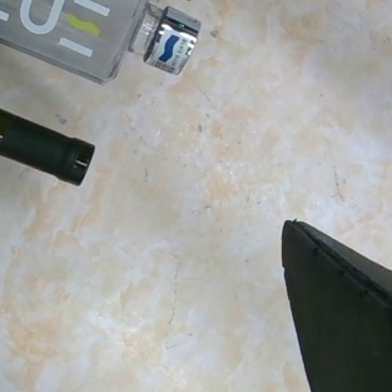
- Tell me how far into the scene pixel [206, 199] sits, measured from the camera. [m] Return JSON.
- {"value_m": 0.46}
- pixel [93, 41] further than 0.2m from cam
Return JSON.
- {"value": true}
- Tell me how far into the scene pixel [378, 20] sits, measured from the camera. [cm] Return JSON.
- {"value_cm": 52}
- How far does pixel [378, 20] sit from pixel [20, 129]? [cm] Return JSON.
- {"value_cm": 36}
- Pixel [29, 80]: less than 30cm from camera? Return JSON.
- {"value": false}
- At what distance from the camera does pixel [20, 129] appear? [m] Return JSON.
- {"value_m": 0.33}
